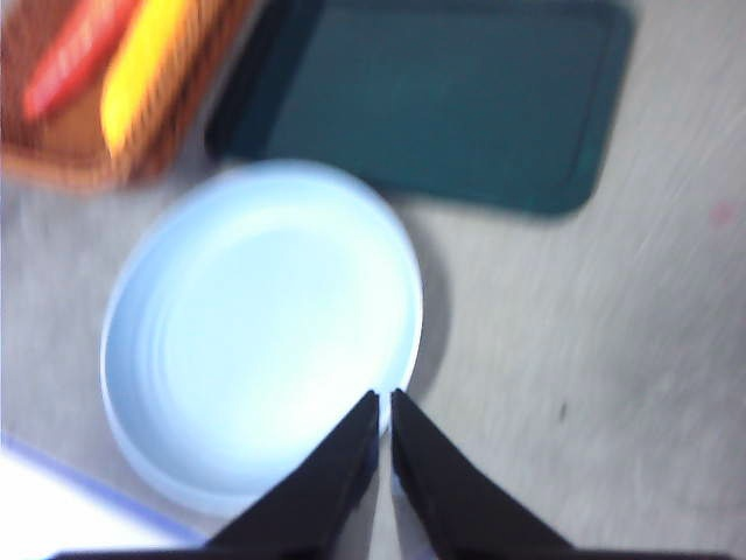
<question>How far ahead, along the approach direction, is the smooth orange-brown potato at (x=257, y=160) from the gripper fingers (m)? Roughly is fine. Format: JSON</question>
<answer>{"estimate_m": null}</answer>
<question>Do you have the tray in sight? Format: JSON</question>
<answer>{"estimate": true}</answer>
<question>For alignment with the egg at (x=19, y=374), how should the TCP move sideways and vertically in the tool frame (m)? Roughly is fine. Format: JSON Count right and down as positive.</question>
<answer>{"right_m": null, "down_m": null}</answer>
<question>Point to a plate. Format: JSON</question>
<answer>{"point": [262, 333]}</answer>
